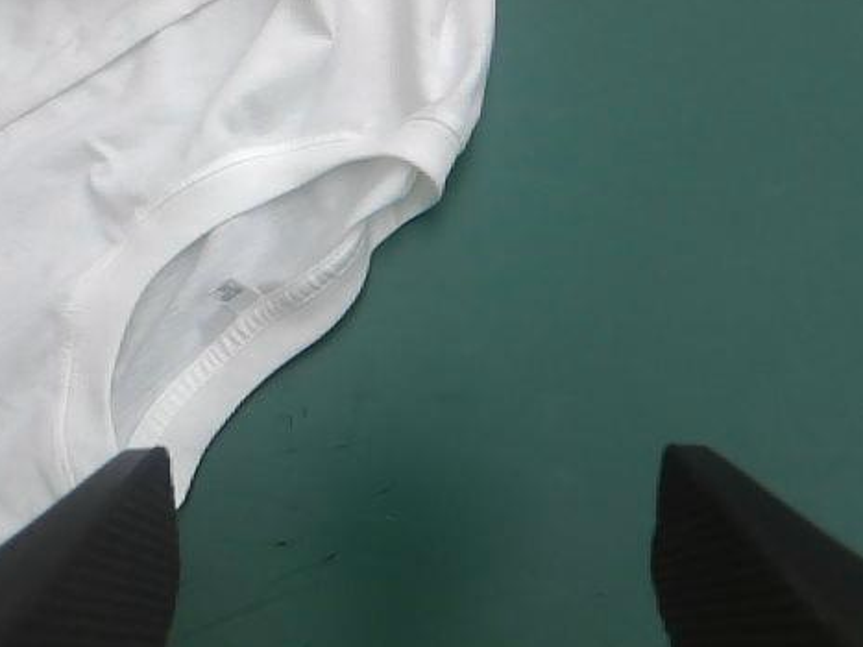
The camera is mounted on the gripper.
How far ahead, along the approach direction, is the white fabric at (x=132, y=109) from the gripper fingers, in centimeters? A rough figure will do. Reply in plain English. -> In the gripper's forward direction, the gap from the tips to the white fabric measures 28cm.
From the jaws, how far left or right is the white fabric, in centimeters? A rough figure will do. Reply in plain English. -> For the fingers to line up with the white fabric, the hand should shift 11cm left.
